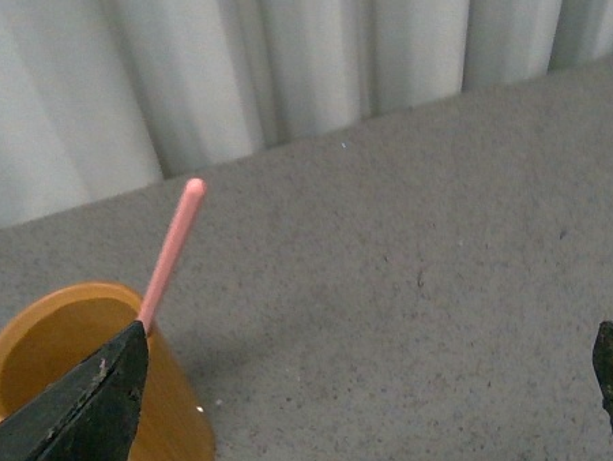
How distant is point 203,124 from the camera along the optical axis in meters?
0.560

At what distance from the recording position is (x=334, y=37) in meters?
0.533

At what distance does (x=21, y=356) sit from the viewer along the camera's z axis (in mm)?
271

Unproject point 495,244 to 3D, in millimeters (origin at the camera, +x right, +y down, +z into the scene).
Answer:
(157, 12, 448)

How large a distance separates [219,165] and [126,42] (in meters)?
0.147

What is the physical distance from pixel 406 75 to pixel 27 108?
39.8 centimetres

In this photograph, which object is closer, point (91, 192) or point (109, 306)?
point (109, 306)

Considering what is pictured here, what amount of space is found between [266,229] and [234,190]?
6.8 centimetres

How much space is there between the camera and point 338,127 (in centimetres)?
60.8

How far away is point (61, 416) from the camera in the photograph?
7.5 cm

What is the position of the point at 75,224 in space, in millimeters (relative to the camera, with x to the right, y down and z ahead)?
(-220, -6, 521)

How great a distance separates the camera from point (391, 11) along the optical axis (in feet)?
1.903

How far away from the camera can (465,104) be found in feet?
1.961

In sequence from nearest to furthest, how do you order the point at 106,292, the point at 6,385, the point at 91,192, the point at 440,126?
1. the point at 6,385
2. the point at 106,292
3. the point at 91,192
4. the point at 440,126

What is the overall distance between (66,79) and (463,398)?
15.77 inches

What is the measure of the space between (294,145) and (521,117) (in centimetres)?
24.3

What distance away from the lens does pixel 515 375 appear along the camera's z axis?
0.364 metres

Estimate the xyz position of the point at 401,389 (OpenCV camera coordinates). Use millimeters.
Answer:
(64, 107, 366)

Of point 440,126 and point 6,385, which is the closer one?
point 6,385

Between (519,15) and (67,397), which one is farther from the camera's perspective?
(519,15)

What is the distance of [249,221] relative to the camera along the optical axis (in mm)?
500

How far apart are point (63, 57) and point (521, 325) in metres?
0.417

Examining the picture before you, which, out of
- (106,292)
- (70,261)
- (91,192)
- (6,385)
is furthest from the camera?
(91,192)
